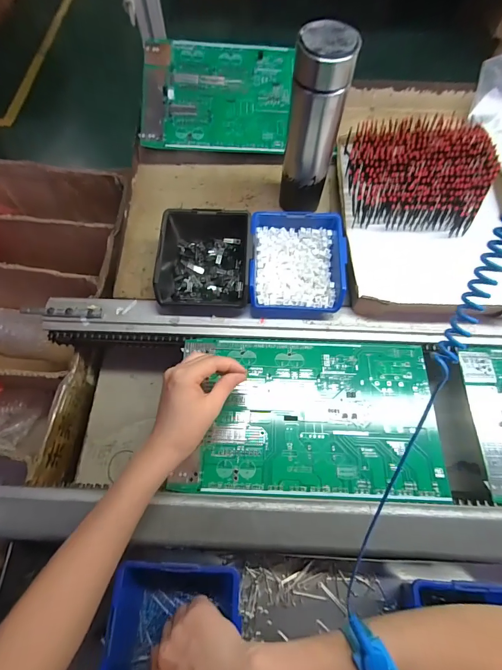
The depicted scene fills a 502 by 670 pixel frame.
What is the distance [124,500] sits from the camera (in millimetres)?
297

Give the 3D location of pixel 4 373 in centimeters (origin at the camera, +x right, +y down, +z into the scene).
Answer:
(-34.8, 5.4, 48.4)

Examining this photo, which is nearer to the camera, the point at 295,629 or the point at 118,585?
the point at 118,585

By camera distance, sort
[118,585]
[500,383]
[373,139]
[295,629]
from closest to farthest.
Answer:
[118,585]
[295,629]
[500,383]
[373,139]

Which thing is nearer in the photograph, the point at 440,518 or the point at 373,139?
the point at 440,518

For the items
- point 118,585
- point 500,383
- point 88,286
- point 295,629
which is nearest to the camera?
point 118,585

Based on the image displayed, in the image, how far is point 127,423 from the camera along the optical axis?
0.51 m

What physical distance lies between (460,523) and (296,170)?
0.45m

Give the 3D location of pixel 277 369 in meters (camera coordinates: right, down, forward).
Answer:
(0.034, 0.044, 0.434)

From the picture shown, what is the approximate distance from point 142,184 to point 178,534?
494mm

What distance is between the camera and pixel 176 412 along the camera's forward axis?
322 mm

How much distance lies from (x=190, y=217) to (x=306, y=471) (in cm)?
36.9

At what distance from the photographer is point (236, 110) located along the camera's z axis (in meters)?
0.54

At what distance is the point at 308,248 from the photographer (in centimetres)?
47.5

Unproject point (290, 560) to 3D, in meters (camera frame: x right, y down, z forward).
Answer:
(0.045, 0.253, 0.386)

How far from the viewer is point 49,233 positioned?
0.58 m

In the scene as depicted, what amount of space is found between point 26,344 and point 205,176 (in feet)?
1.42

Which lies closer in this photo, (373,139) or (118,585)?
(118,585)

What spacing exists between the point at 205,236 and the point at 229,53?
31.5cm

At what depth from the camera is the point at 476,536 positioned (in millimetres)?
343

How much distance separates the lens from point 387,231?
0.49 meters

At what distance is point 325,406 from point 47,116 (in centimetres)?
198.9

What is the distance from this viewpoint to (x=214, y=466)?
385 millimetres
